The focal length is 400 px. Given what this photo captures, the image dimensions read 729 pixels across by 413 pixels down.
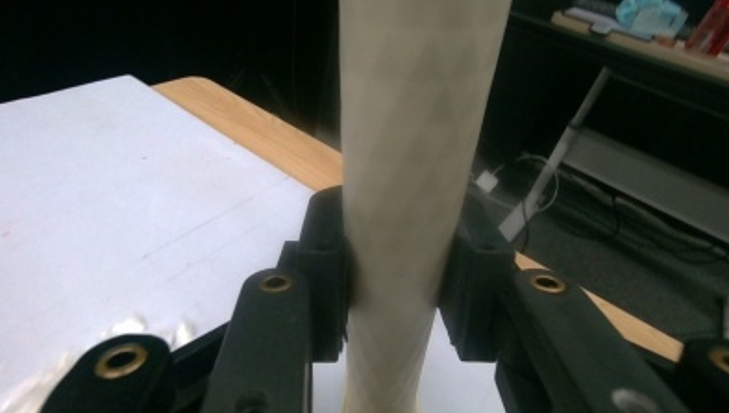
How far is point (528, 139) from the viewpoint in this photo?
161.5 centimetres

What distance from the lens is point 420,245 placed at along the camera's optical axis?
0.258 ft

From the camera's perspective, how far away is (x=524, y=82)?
1.530 m

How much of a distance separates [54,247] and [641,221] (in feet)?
6.819

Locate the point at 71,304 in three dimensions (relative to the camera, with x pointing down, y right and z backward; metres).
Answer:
(0.062, -0.184, -0.246)

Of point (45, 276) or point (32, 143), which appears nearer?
point (45, 276)

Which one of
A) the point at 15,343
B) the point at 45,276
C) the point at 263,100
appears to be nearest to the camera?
the point at 15,343

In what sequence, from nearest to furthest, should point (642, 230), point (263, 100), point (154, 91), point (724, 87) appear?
1. point (154, 91)
2. point (724, 87)
3. point (263, 100)
4. point (642, 230)

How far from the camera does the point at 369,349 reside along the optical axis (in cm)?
9.9

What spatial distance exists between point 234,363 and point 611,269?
1729mm

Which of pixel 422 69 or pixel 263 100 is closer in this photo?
pixel 422 69

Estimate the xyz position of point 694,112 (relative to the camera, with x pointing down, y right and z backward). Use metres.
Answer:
(-0.282, 0.985, -1.213)

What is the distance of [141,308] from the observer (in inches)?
9.98

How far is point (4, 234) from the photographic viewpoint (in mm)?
276

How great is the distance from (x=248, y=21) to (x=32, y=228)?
3.955 feet

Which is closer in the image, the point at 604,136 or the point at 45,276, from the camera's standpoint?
the point at 45,276

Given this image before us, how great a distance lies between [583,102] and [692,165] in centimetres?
38.2

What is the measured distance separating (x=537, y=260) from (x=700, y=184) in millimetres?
535

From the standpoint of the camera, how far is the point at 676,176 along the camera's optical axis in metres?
1.298

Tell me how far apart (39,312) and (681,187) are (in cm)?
162.1

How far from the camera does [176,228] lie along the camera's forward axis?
311 mm

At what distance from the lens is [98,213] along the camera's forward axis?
308 millimetres

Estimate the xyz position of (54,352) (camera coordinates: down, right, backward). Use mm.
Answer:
(83, -176, -222)
